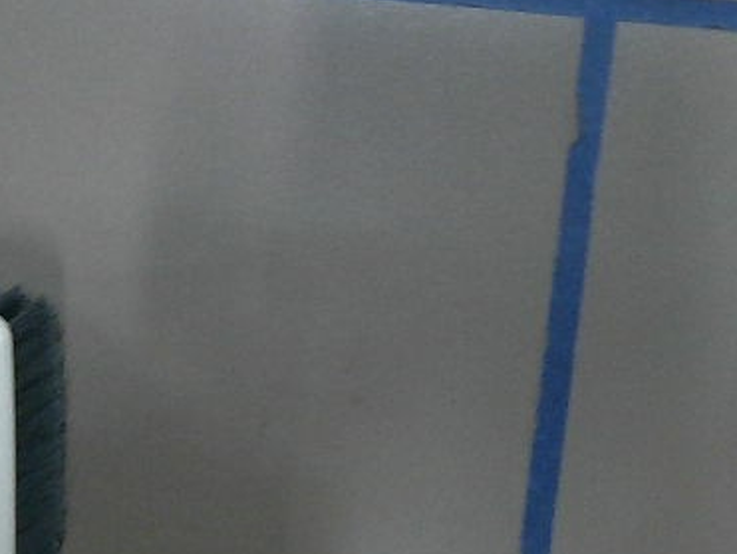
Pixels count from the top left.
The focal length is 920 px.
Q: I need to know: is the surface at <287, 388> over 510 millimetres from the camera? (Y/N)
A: N
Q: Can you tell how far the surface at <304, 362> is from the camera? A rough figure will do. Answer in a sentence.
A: I'd say 306 millimetres.
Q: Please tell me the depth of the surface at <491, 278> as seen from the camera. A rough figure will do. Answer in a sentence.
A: The depth is 306 millimetres.
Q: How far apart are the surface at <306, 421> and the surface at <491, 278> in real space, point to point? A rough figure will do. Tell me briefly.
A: 77 millimetres or so.
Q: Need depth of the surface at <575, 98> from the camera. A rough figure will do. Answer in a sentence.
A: The depth is 307 millimetres.
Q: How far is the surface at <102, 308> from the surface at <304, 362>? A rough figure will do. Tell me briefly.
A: About 72 millimetres, straight-line.
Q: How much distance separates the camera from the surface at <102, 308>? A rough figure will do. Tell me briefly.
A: Somewhere near 306 millimetres.
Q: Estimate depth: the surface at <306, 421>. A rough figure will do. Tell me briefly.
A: 305 millimetres, roughly.
